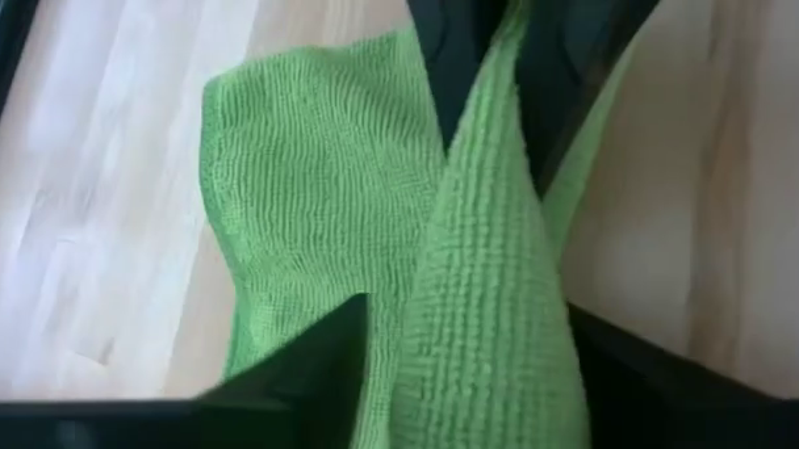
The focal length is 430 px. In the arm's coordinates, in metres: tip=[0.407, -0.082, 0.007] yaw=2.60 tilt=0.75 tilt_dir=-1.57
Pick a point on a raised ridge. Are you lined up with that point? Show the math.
Raised ridge: pixel (490, 355)
Spot straight below the gripper: (473, 320)
Offset right in the image ≈ 0.019 m
Offset up in the image ≈ -0.011 m
Image right, in the arm's axes = (cos(yaw), sin(yaw)) = (cos(2.60), sin(2.60)) = (-0.857, 0.516)
Image up, in the arm's axes = (-sin(yaw), cos(yaw)) = (-0.516, -0.857)
Move = offset right * image right + offset up * image up = 0.019 * (-0.857, 0.516) + (-0.011) * (-0.516, -0.857) = (-0.011, 0.019) m
New position = tip + move = (0.407, -0.082) + (-0.011, 0.019) = (0.396, -0.063) m
Distance to move = sqrt((-0.011)^2 + 0.019^2) = 0.022 m
Lined up (within 0.02 m)? 0.022 >= 0.02, so no
